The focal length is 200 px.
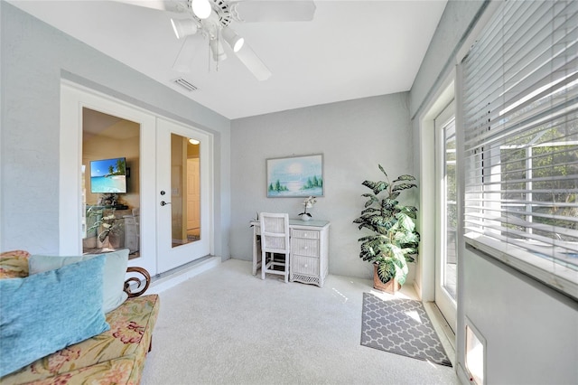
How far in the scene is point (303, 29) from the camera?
62.7 inches

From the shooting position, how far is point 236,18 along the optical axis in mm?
1238

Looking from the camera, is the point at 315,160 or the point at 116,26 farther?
the point at 315,160

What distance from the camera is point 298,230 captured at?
2641 mm

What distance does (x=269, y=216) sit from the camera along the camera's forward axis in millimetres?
2621

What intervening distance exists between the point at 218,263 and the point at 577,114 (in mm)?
3654

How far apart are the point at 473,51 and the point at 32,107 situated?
2.98 m

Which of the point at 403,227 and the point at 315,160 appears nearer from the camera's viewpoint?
the point at 403,227

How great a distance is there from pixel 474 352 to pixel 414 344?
1.42 feet

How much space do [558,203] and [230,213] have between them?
3592mm

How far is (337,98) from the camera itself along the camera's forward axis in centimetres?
282

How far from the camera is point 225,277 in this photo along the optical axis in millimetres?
2811

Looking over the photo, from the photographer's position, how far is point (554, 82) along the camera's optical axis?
27.5 inches

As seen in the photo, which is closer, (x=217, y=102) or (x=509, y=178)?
(x=509, y=178)

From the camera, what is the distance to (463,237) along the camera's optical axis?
1.24m

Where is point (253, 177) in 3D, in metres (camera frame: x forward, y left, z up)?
(3.48, 0.62, 0.26)

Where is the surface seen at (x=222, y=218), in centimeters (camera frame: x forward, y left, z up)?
(346, 114, -44)

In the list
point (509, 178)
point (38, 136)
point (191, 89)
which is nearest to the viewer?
point (509, 178)

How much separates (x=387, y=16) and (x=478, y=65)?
0.79m

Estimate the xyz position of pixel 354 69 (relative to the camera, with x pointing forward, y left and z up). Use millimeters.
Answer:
(2131, -694, 1306)

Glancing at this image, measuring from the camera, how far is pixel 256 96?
2729 millimetres

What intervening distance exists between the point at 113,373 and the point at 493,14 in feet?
7.75

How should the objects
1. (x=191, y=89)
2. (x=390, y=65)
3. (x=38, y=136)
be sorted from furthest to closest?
(x=191, y=89) > (x=390, y=65) > (x=38, y=136)
